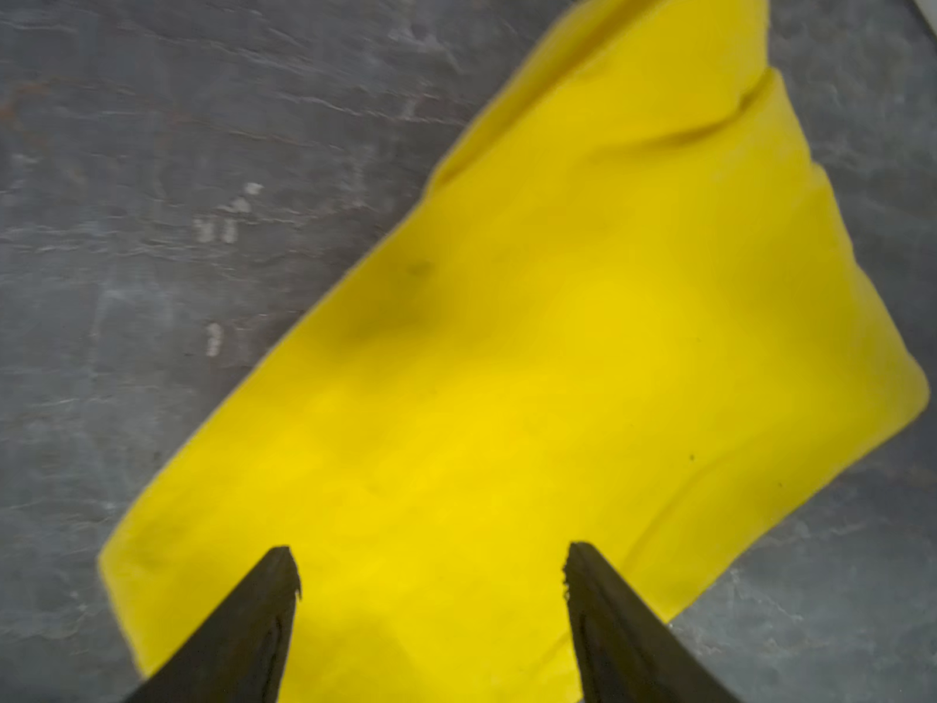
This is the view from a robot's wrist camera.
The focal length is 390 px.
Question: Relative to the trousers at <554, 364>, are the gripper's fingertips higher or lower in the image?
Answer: lower

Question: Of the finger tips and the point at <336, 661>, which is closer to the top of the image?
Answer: the finger tips

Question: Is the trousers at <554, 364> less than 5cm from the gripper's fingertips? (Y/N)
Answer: N

